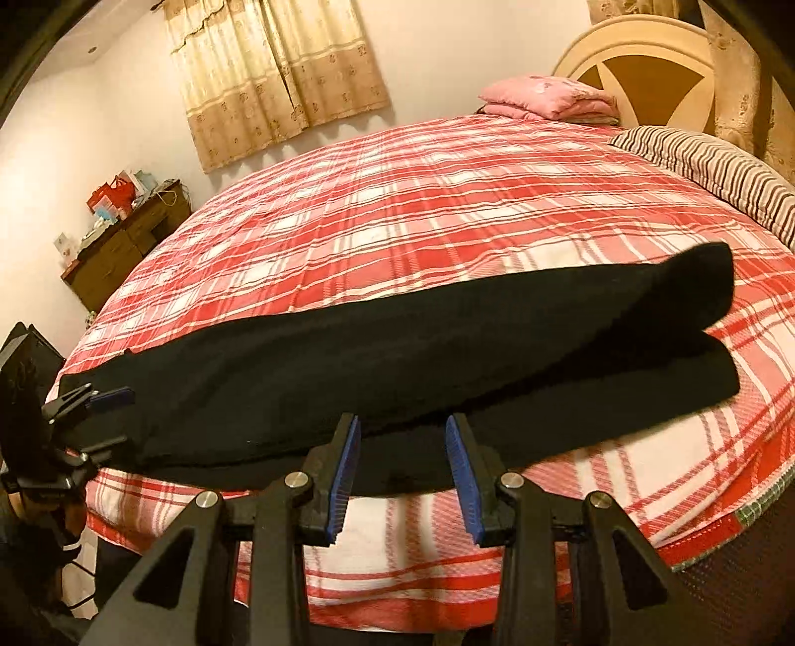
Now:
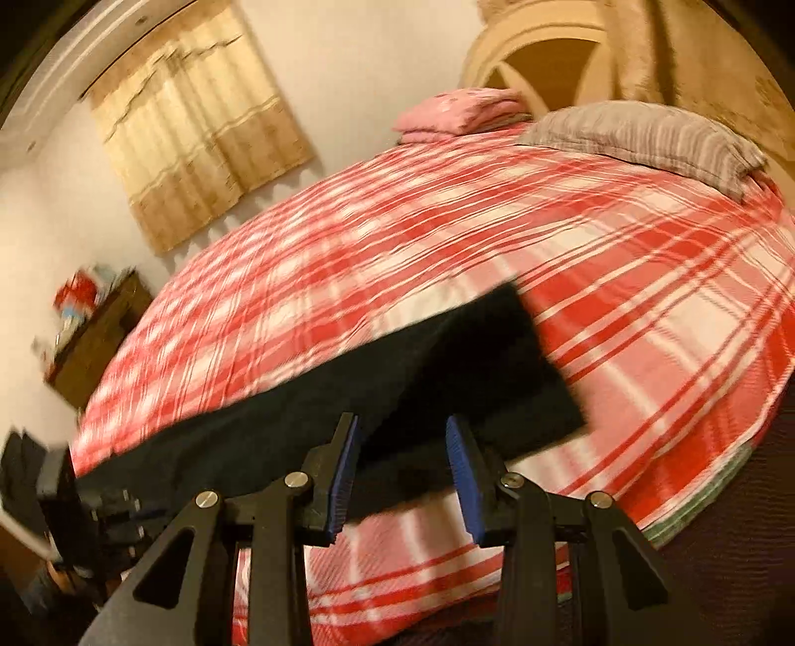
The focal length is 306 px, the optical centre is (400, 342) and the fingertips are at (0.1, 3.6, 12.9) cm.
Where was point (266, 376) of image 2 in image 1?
[354, 291]
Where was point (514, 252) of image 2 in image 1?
[635, 237]
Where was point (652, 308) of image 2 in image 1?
[758, 321]
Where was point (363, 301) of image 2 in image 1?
[479, 239]
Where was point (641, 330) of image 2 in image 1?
[754, 335]
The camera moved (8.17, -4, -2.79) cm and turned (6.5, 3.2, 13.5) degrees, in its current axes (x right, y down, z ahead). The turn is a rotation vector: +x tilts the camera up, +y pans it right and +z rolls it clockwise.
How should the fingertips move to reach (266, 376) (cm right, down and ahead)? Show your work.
In image 1: (354, 291)
Lens distortion: too large to triangulate
Estimated depth ≈ 30.9 cm
Right of the camera ≈ -14.7 cm
Down from the camera ≈ 3.8 cm
Offset = (right, down, depth) - fingertips = (-14.7, 3.8, 30.9) - (0.1, 3.6, 12.9) = (-14.8, 0.2, 18.0) cm
Between the fingers? no
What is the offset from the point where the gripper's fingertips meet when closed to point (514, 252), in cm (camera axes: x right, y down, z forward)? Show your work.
In image 1: (635, 237)
Lens distortion: too large to triangulate
Estimated depth ≈ 27.4 cm
Right of the camera ≈ 11.0 cm
Down from the camera ≈ -8.7 cm
Offset = (right, down, depth) - fingertips = (11.0, -8.7, 27.4) - (0.1, 3.6, 12.9) = (10.9, -12.3, 14.5) cm
Between the fingers? no
